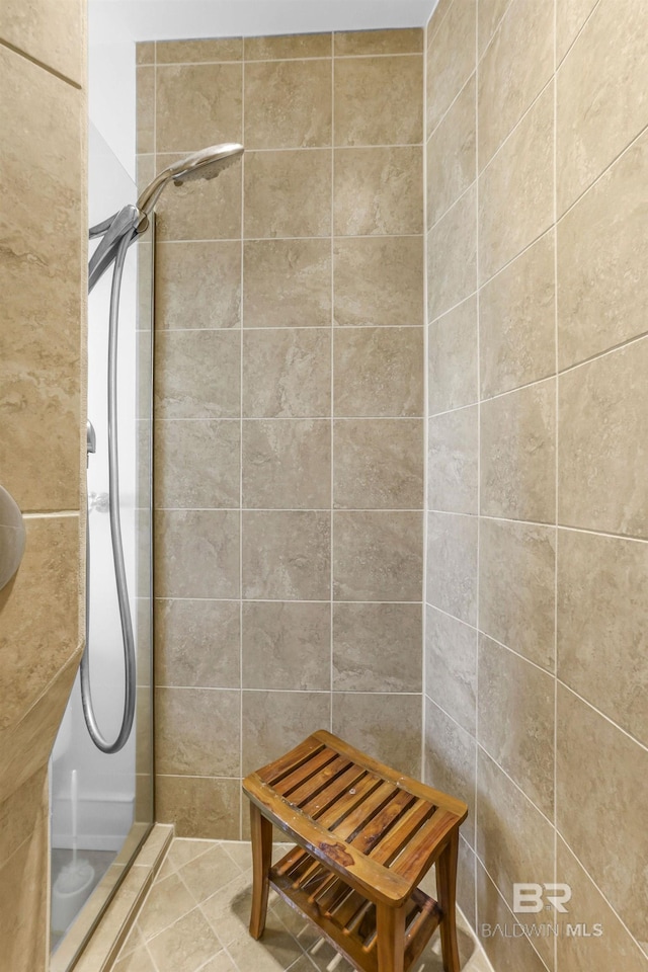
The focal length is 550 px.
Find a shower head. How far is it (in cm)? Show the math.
Pixel: (187, 173)
Endpoints: (137, 205), (237, 144)
Span in pixels = sqrt((237 - 137)^2 + (205 - 144)^2) = 117 px
Real span: about 18.7 cm
Depth = focal length * real span / span in pixels = 550 * 18.7 / 117 = 87.9 cm
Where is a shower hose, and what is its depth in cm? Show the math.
Pixel: (100, 262)
Endpoints: (108, 752), (120, 210)
Span in pixels = sqrt((120 - 108)^2 + (752 - 210)^2) = 542 px
Real span: about 88.9 cm
Depth = focal length * real span / span in pixels = 550 * 88.9 / 542 = 90.2 cm
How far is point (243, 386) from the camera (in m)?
1.085
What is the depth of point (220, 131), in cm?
108.6
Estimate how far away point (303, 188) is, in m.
1.079
